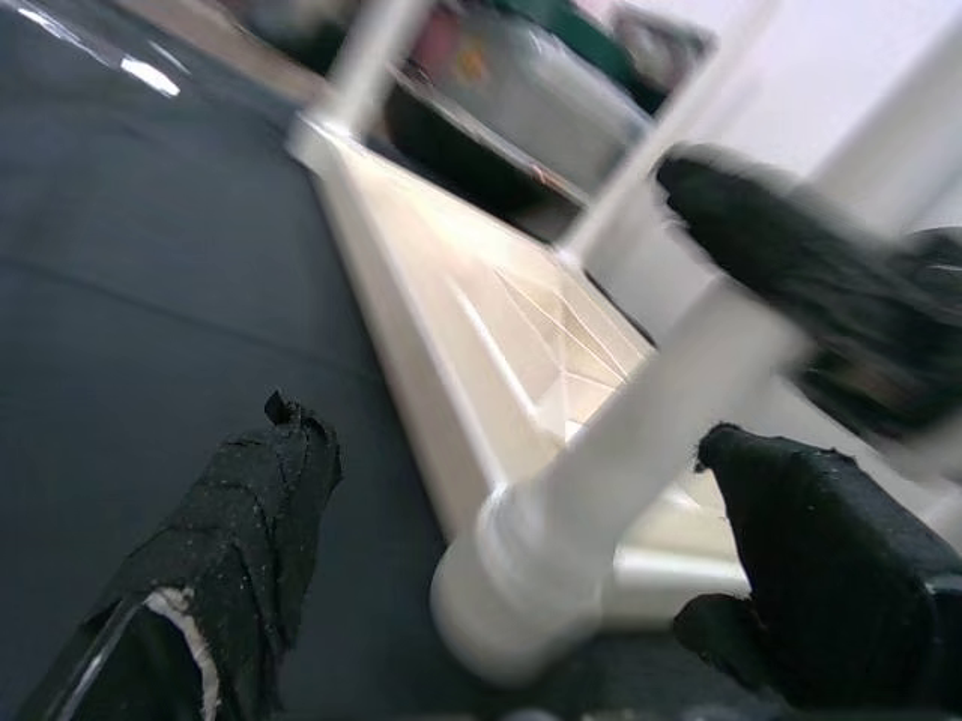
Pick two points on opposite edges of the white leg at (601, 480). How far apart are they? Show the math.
True span ≈ 14.8 cm
Opposite edges: (466, 662), (743, 291)
Apparent span = √((743 − 466)² + (662 − 291)²) = 463 px
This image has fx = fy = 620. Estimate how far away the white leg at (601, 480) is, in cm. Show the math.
Depth = focal length × true span / apparent span = 620 × 14.8 / 463 = 19.8 cm
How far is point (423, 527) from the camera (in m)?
0.239
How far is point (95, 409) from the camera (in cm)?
19.9
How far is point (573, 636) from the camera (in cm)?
20.6
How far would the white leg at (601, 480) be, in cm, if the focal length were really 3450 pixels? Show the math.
Depth = focal length × true span / apparent span = 3450 × 14.8 / 463 = 110.3 cm
